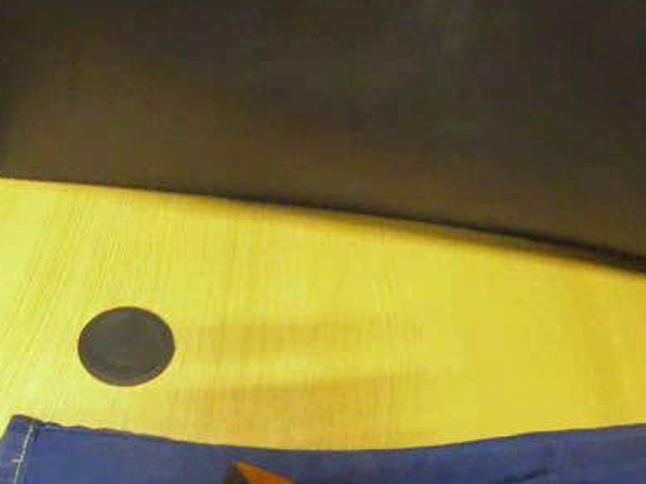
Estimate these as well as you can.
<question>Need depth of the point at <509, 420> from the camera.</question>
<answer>348 millimeters.</answer>
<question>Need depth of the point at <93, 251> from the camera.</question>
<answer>352 millimeters.</answer>
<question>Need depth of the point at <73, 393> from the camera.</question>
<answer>275 millimeters.</answer>
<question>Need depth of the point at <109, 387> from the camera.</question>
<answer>286 millimeters.</answer>
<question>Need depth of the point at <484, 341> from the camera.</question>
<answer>389 millimeters.</answer>
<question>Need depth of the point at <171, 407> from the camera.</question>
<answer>290 millimeters.</answer>
